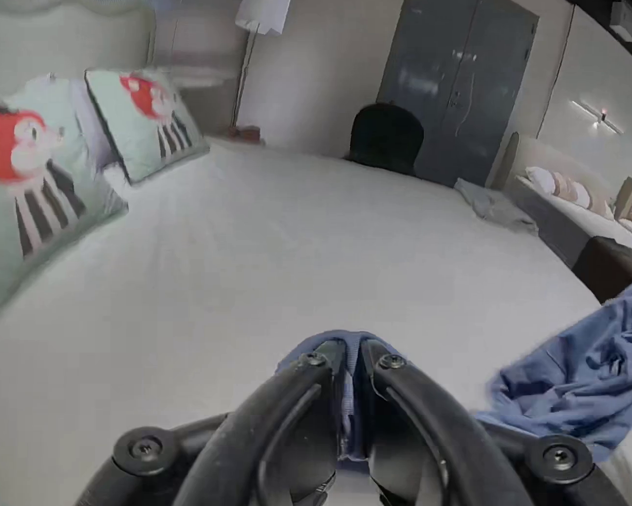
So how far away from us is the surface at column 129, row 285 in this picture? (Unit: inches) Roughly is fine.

About 16 inches.

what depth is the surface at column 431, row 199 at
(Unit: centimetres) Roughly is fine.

Estimated at 99 centimetres.

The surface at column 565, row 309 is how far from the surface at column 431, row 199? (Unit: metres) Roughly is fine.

About 0.64 metres.

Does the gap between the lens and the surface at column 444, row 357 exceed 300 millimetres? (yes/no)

yes

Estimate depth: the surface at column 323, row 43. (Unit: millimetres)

About 2037 millimetres.

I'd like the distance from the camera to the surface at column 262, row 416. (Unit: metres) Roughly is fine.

The depth is 0.07 metres.

